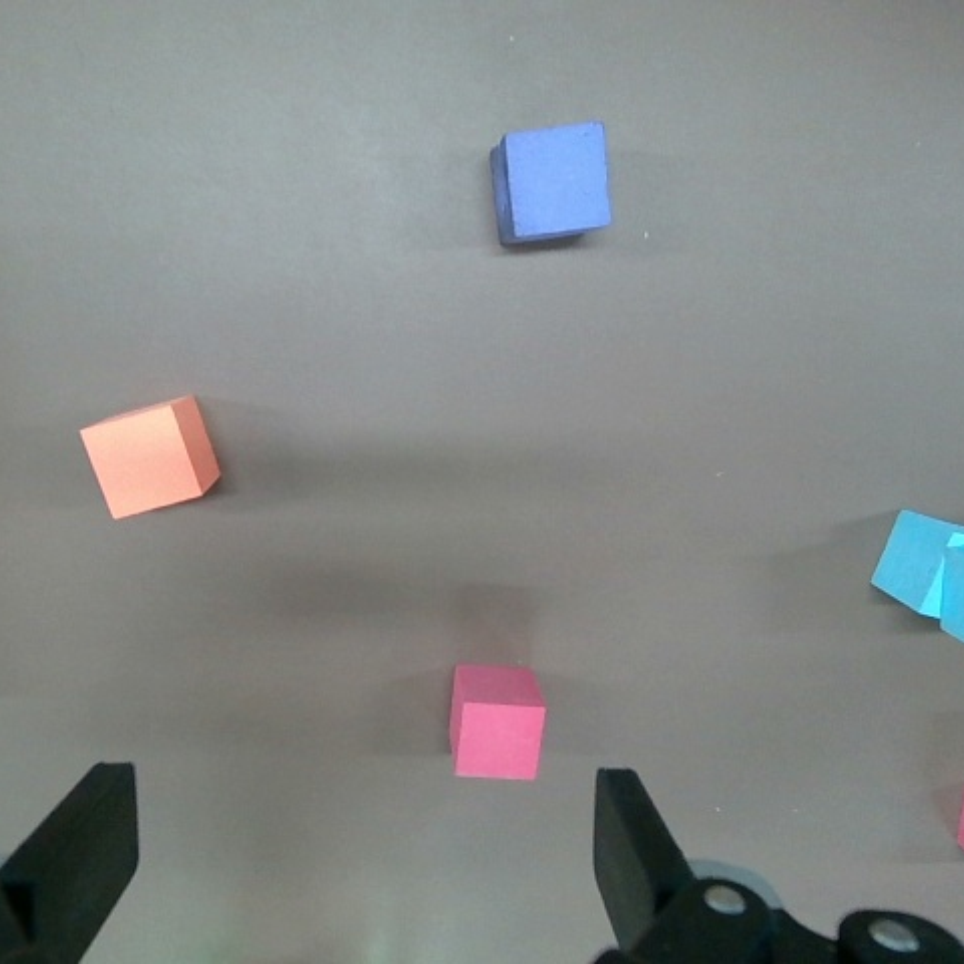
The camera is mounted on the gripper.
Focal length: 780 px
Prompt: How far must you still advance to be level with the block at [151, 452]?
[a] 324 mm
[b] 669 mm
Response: a

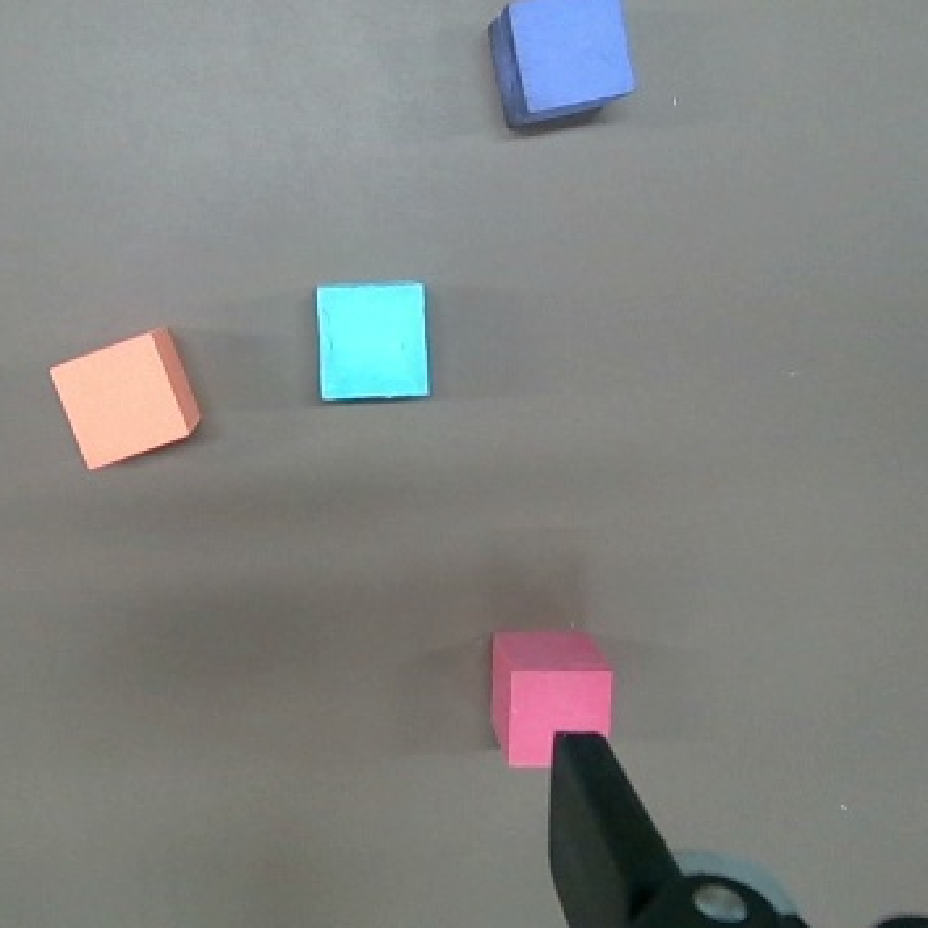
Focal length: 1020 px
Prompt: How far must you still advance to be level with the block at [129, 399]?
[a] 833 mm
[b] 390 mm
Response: b

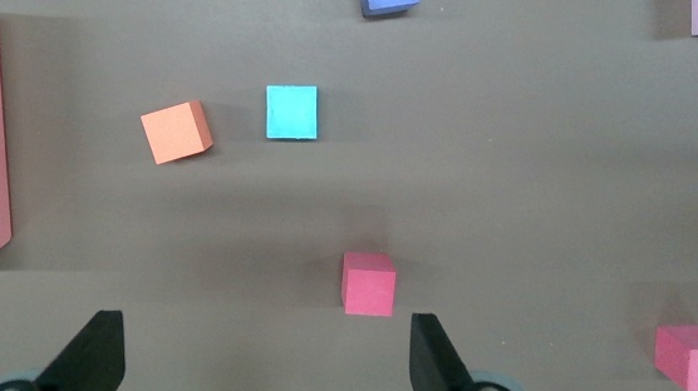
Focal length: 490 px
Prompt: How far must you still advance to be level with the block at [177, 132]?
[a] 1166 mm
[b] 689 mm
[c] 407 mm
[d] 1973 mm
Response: c

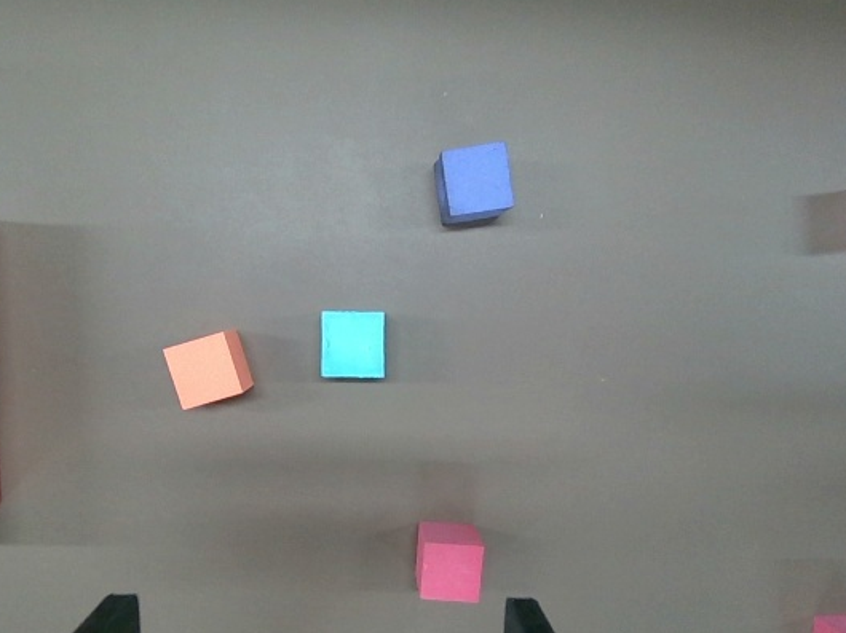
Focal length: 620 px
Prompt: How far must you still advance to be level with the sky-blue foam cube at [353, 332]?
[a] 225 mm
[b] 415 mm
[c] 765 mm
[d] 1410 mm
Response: b

